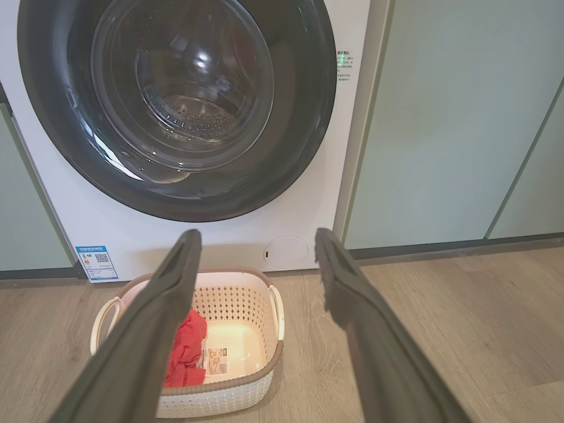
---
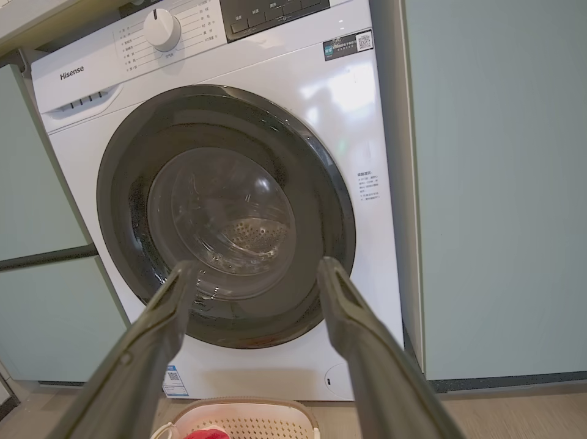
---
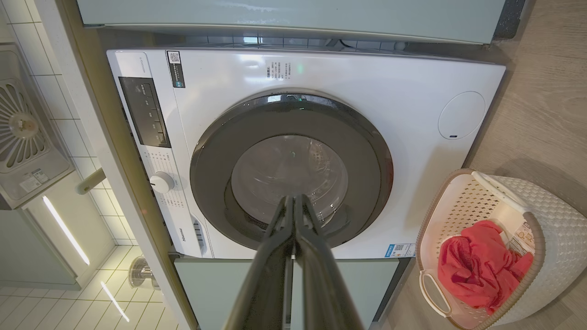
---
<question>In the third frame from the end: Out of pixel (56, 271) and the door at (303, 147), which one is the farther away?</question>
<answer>pixel (56, 271)</answer>
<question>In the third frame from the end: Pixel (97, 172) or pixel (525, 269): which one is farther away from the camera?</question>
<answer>pixel (525, 269)</answer>
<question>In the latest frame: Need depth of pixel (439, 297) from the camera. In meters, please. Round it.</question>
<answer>0.49 m</answer>
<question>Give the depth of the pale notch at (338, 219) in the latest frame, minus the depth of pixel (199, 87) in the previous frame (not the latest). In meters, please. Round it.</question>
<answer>0.17 m</answer>
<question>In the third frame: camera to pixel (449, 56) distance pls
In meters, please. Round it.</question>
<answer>0.46 m</answer>
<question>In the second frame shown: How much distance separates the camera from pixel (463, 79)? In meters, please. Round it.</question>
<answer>0.44 m</answer>
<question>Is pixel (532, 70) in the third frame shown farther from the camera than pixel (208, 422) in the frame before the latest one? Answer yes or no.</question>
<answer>no</answer>
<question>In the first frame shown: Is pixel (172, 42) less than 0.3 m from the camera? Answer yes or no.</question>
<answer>no</answer>
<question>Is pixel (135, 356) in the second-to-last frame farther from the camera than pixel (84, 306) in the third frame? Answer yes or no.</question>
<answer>no</answer>
